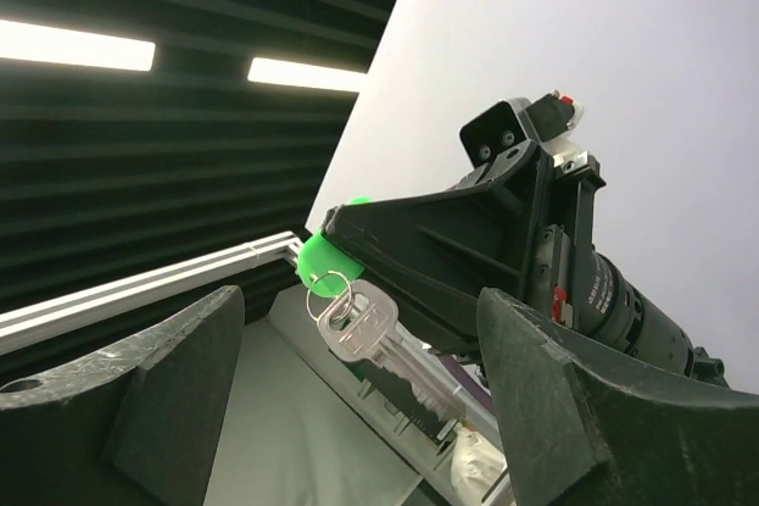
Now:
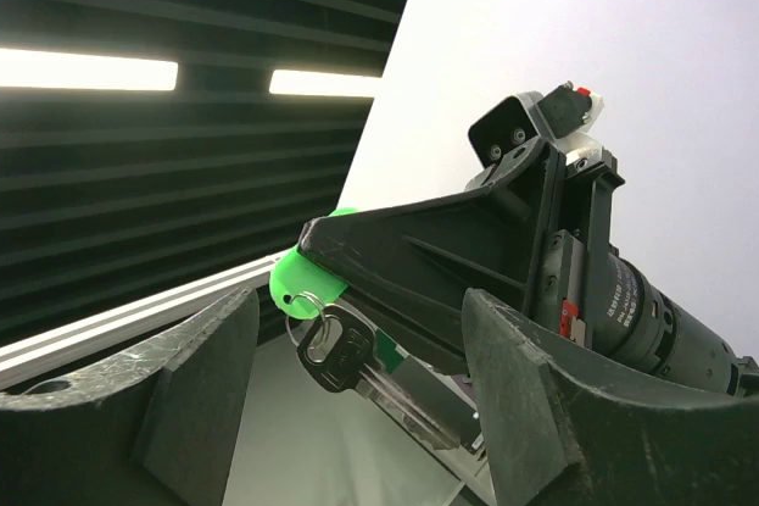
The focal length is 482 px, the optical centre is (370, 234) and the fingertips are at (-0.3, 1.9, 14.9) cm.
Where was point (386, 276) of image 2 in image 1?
[401, 260]
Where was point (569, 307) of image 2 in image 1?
[559, 293]
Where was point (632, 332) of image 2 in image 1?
[608, 317]
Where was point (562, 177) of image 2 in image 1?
[550, 177]
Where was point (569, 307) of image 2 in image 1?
[559, 293]
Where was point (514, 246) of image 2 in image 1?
[509, 238]
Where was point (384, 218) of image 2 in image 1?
[398, 208]
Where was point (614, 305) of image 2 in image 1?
[593, 293]
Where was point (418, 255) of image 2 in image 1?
[427, 243]
